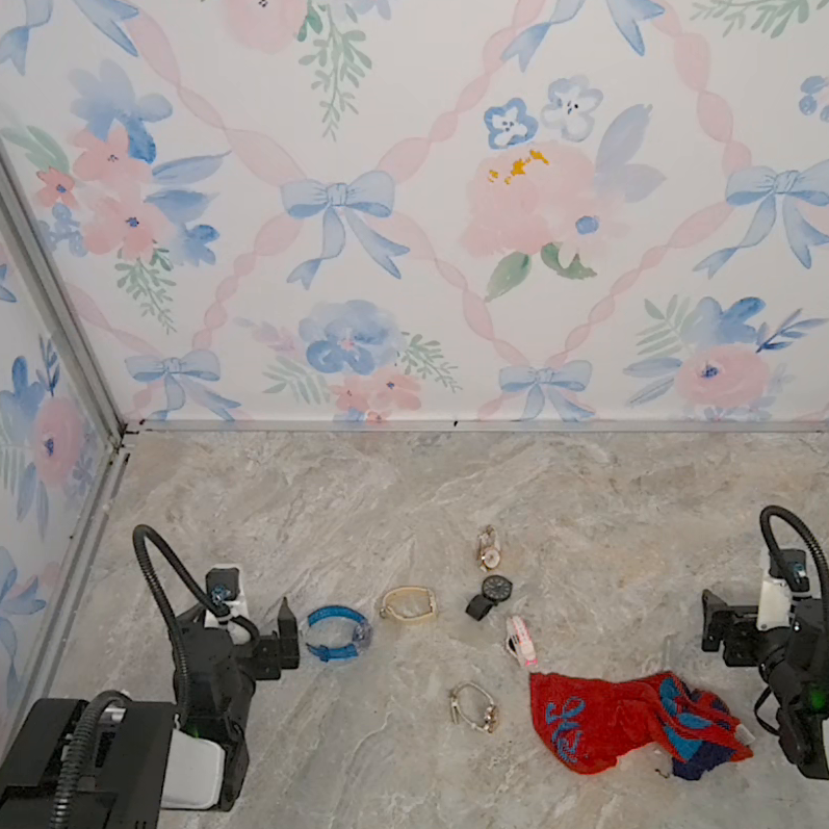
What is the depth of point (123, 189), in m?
0.972
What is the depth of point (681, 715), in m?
0.891
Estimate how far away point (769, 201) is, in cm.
98.8
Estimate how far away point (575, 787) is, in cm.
87.9
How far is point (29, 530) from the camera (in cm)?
106.2
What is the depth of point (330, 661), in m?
0.974
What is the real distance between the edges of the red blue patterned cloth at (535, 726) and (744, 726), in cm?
23.3
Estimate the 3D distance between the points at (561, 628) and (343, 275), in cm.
56.1
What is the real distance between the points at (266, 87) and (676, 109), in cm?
47.1
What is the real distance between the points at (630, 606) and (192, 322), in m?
0.734
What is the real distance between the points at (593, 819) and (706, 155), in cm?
79.1
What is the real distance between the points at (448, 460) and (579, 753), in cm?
49.9
